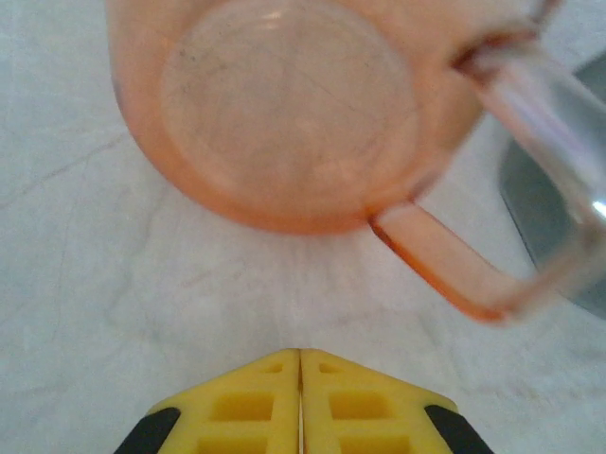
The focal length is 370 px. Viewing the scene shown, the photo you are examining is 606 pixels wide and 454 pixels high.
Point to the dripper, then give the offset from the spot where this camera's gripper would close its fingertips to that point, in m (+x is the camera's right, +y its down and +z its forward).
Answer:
(284,113), offset (-0.005, -0.072, 0.028)

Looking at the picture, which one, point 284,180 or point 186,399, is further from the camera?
point 284,180

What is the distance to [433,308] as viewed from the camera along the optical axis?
112mm

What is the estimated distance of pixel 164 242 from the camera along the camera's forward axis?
0.10m

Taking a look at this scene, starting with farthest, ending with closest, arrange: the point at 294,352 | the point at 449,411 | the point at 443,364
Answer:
the point at 443,364, the point at 294,352, the point at 449,411

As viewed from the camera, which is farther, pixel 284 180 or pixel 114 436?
pixel 284 180

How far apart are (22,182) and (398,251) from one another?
103mm

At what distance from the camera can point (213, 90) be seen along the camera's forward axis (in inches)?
4.68

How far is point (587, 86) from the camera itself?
14.9cm

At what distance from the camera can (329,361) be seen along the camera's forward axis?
81 millimetres

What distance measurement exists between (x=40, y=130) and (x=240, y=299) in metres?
0.08

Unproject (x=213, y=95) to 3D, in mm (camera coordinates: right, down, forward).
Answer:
(-27, -43, 118)

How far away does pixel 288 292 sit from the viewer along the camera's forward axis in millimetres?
106

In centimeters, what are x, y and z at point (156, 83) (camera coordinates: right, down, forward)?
(-4.4, -4.5, 11.6)

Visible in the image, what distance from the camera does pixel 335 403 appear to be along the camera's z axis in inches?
2.72

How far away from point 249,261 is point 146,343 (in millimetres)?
35

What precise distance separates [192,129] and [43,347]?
72mm

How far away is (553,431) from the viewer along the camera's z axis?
0.11 m
